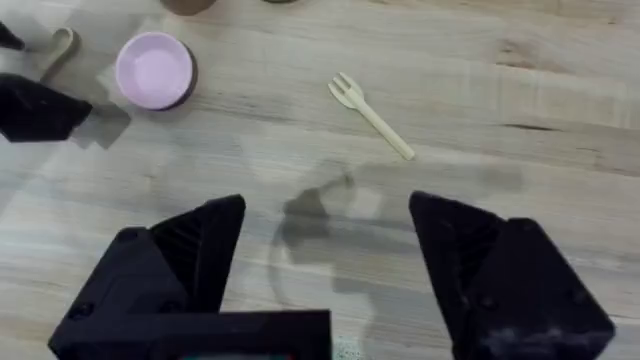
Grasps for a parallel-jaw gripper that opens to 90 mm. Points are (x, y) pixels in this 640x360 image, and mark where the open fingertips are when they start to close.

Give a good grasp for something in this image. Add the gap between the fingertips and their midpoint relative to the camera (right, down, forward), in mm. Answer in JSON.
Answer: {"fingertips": [[137, 111], [180, 35]], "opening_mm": 90, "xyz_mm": [-171, -105, 378]}

